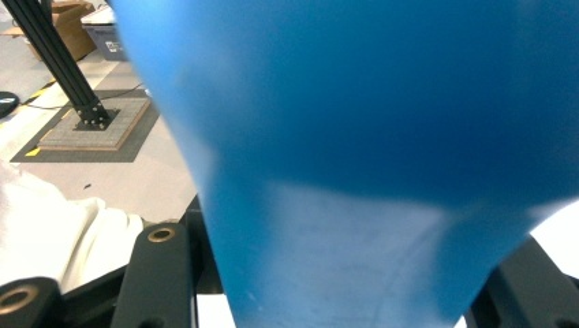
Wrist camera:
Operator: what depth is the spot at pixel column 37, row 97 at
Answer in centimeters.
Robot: 182
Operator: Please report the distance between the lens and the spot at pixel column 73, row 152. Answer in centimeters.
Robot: 143
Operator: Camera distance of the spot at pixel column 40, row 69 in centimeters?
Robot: 211
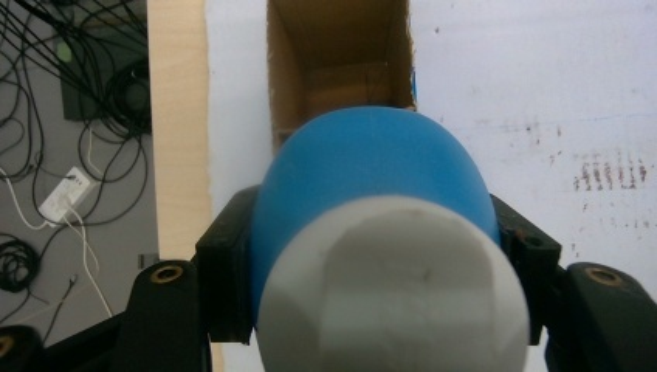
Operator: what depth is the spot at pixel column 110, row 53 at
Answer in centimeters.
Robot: 111
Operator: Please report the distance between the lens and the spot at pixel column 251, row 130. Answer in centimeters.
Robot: 41
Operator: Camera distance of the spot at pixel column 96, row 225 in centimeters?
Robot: 118
